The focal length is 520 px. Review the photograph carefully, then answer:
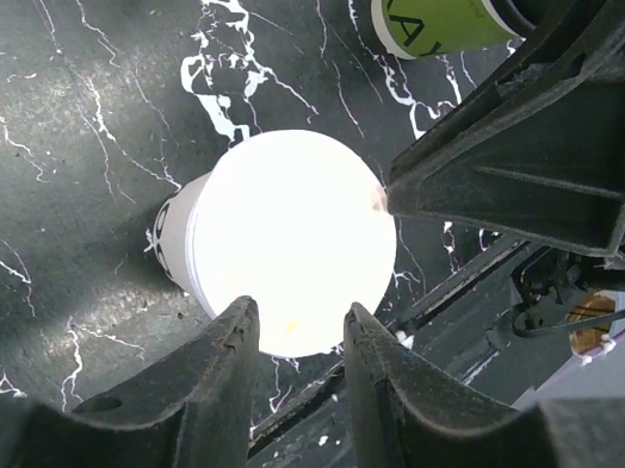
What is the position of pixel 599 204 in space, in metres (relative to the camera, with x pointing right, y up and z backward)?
(0.097, 0.010, -0.174)

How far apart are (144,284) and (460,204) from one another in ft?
0.576

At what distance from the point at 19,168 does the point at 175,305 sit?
4.15 inches

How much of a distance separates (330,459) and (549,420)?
351 mm

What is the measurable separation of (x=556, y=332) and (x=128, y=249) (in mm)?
390

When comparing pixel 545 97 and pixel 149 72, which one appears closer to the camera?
pixel 545 97

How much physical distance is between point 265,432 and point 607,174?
247mm

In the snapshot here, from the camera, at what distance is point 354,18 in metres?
0.350

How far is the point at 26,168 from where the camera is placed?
0.814 ft

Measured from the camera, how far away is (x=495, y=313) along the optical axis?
438 millimetres

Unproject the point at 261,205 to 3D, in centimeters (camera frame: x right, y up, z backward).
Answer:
(-1.8, 1.0, -18.6)

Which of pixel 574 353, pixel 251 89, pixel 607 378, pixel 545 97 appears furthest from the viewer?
pixel 607 378

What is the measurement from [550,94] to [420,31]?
0.194 m

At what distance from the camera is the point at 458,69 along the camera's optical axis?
404 millimetres

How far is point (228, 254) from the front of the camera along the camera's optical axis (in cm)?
17.8

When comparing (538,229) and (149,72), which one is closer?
(538,229)

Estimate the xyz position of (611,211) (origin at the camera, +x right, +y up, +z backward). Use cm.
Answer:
(9.9, 0.7, -17.0)

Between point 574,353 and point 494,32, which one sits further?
point 574,353

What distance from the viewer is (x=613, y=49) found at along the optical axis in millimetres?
139

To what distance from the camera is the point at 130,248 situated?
27.5cm

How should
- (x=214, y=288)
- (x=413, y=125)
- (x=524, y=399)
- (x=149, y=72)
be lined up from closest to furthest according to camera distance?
(x=214, y=288) < (x=149, y=72) < (x=413, y=125) < (x=524, y=399)

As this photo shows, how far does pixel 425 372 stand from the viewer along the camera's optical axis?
9.1 cm

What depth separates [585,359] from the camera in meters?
0.506
